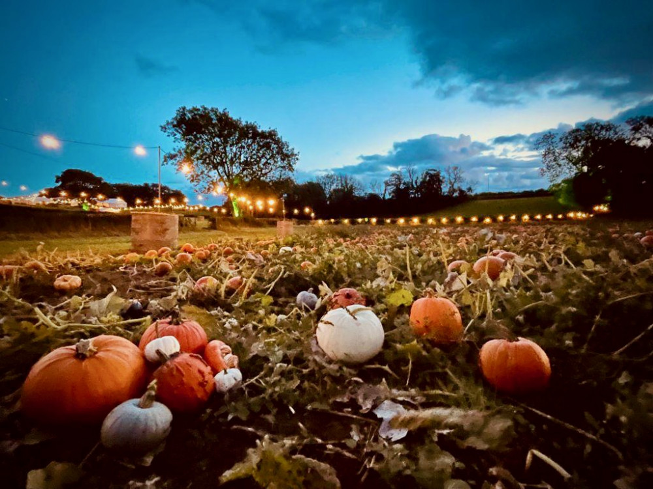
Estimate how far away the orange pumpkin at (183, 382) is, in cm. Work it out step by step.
Opposite edges: (151, 379), (214, 379)
True size ≈ 27.1 cm
Size in the image = 214 - 151 = 63 px
Focal length ≈ 330 px
Depth = focal length · true size / size in the image = 330 · 27.1 / 63 = 142.0 cm
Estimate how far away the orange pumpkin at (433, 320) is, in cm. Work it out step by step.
Opposite edges: (409, 320), (462, 321)
True size ≈ 30.2 cm
Size in the image = √((462 - 409)² + (321 - 320)²) = 53 px
Depth = focal length · true size / size in the image = 330 · 30.2 / 53 = 188.0 cm
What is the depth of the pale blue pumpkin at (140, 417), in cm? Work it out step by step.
Opposite edges: (106, 448), (166, 406)
True size ≈ 26.2 cm
Size in the image = √((166 - 106)² + (448 - 406)²) = 73 px
Depth = focal length · true size / size in the image = 330 · 26.2 / 73 = 118.4 cm
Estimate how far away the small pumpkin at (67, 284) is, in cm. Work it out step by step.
Opposite edges: (53, 283), (82, 283)
True size ≈ 31.0 cm
Size in the image = 82 - 53 = 29 px
Depth = focal length · true size / size in the image = 330 · 31.0 / 29 = 352.8 cm
